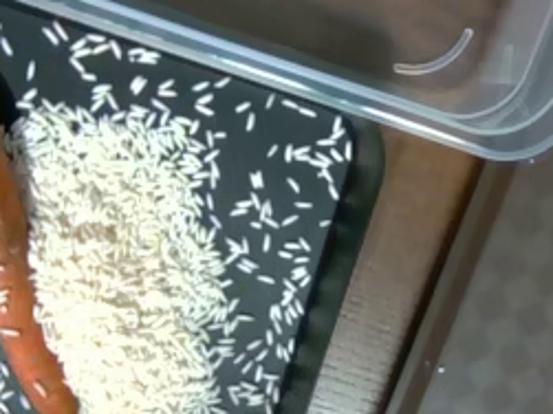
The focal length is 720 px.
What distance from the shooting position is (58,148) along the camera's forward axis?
27.2 centimetres

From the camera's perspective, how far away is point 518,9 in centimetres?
23.1

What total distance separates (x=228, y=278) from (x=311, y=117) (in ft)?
0.222

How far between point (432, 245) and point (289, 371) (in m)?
0.075

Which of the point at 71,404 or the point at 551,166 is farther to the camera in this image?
the point at 71,404

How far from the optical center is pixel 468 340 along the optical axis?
27.1cm

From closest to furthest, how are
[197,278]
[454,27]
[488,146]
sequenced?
1. [488,146]
2. [454,27]
3. [197,278]

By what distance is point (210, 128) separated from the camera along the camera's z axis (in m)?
0.267

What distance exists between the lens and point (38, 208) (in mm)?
272

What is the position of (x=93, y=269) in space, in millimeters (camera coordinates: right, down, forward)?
(-65, 23, 272)

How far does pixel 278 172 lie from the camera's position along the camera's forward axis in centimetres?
26.7

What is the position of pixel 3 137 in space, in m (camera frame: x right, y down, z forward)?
(-0.094, -0.023, 0.272)

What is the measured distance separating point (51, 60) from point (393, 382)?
17.2 cm

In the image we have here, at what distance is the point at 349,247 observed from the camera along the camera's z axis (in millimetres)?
269

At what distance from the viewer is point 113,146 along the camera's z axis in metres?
0.270

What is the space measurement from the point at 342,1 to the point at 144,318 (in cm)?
13.6

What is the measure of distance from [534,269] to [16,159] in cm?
19.3

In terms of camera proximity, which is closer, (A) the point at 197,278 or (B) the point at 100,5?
(B) the point at 100,5

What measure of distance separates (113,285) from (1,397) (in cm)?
6.8

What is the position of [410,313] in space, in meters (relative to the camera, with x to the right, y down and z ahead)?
(0.053, 0.042, 0.272)

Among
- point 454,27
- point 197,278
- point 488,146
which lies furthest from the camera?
point 197,278

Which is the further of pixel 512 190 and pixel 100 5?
pixel 512 190

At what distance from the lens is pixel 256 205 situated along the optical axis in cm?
27.0
